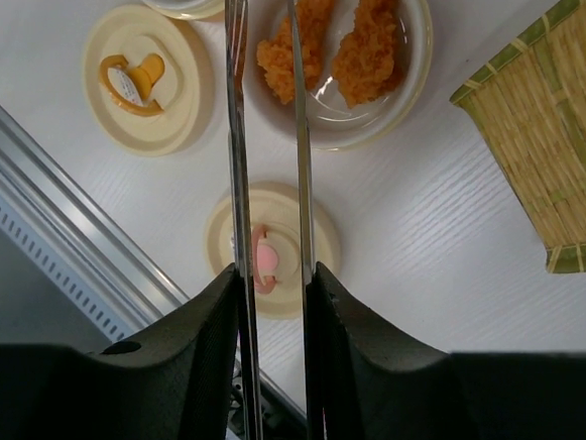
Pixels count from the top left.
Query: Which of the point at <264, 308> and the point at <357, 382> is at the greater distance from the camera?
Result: point at <264, 308>
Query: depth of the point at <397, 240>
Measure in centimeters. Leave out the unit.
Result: 29.8
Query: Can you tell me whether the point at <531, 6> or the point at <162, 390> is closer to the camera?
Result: point at <162, 390>
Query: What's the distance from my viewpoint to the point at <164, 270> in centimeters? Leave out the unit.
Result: 38.6
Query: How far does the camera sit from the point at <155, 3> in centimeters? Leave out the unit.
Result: 24.3
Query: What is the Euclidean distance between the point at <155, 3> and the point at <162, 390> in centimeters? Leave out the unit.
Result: 25.9
